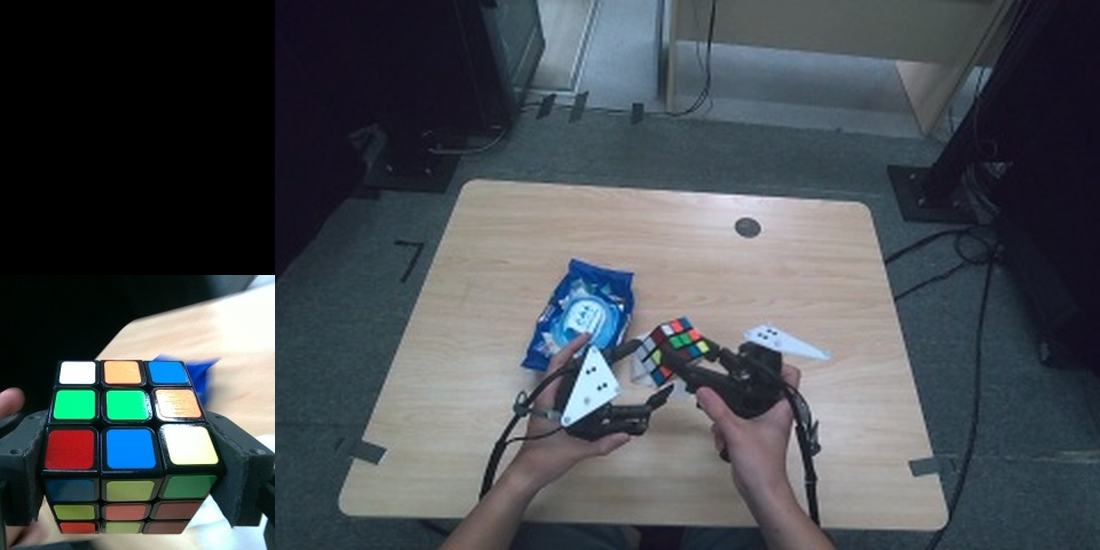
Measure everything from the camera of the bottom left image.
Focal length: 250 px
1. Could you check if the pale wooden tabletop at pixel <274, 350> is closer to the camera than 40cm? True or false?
true
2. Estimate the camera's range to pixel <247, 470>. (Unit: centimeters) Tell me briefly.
The range from the camera to pixel <247, 470> is 7.1cm.
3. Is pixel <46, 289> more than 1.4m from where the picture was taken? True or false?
false
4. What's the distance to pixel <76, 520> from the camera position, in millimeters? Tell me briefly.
Relative to the camera, pixel <76, 520> sits at a depth of 87mm.
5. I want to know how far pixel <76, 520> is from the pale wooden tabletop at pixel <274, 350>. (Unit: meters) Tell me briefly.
The estimated distance from the pale wooden tabletop at pixel <274, 350> to pixel <76, 520> is 0.327m.
